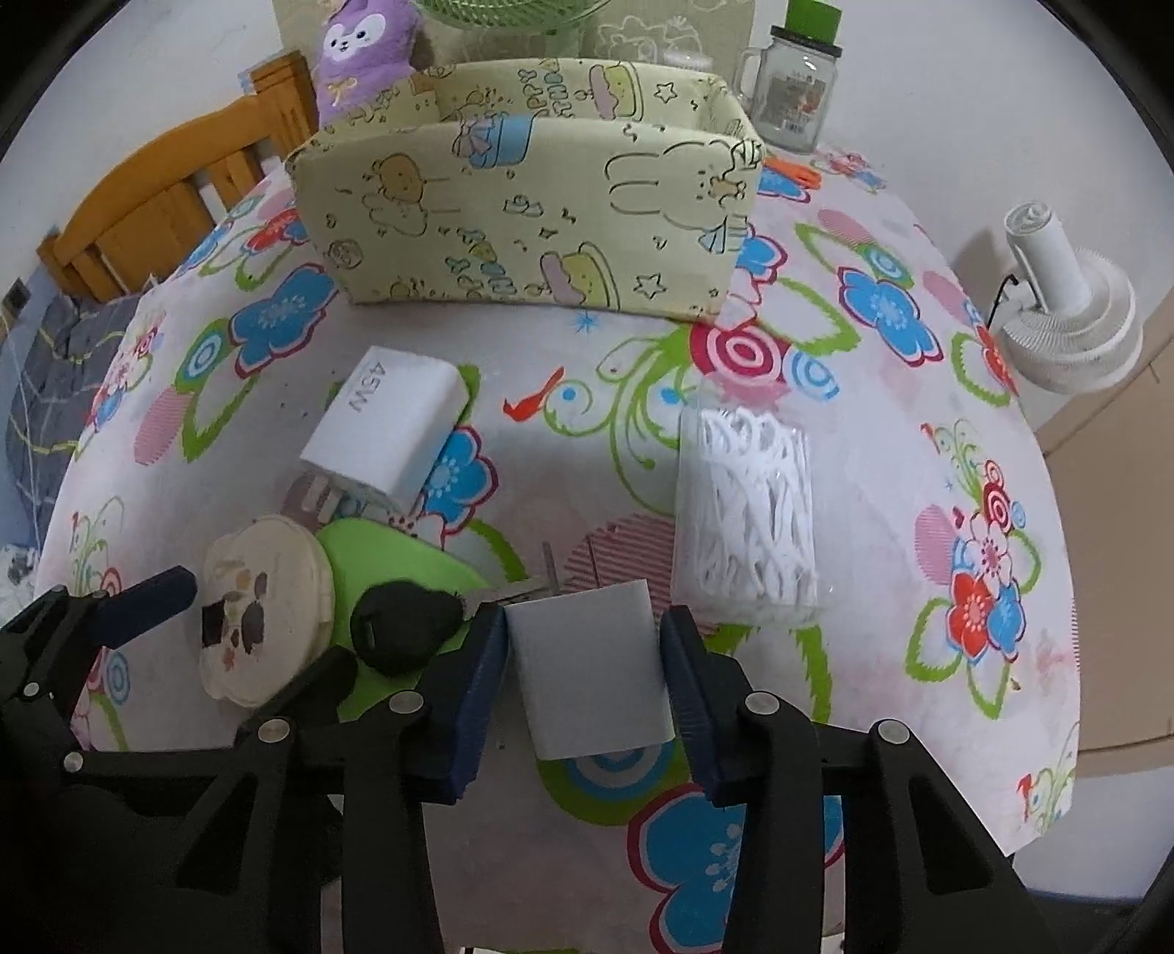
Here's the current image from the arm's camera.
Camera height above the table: 15 centimetres
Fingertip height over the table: 2 centimetres
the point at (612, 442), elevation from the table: 0 centimetres
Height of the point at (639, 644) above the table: 3 centimetres
